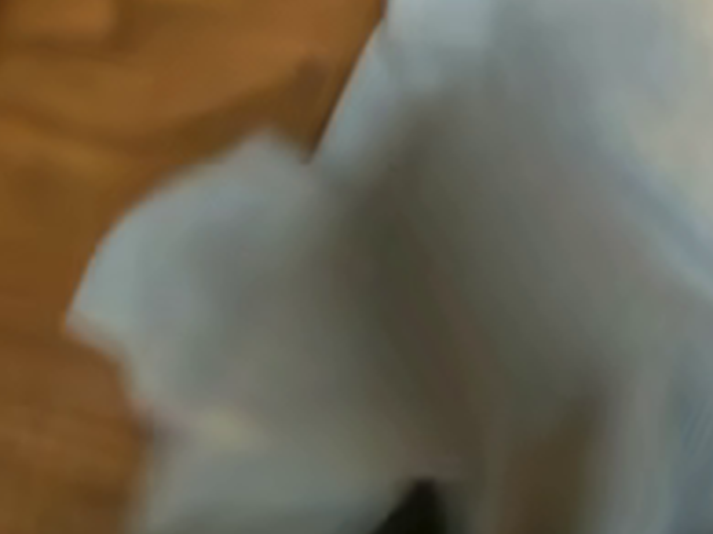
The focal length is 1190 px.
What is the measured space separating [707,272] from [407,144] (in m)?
0.06

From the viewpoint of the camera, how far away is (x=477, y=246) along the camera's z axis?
20.9 cm

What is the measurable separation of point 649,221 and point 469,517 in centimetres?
5.9

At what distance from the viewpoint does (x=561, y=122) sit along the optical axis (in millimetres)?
209

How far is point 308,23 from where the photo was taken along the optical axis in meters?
0.22

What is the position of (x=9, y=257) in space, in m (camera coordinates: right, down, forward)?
(-0.059, -0.003, 0.227)

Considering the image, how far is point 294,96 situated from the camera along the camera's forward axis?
0.728ft

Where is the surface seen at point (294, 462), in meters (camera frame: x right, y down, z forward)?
(-0.009, 0.032, 0.210)

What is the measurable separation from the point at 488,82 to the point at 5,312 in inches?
3.65

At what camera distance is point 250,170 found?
221 millimetres

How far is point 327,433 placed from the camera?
0.687ft

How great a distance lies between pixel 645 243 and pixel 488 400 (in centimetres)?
3.8

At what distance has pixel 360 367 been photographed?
0.21 m

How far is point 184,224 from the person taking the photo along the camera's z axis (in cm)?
22.2

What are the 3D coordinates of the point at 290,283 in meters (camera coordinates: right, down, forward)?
(-0.010, 0.002, 0.213)

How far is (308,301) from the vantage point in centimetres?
21.2

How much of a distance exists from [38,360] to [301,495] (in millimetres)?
52

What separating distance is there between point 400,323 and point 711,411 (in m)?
0.06
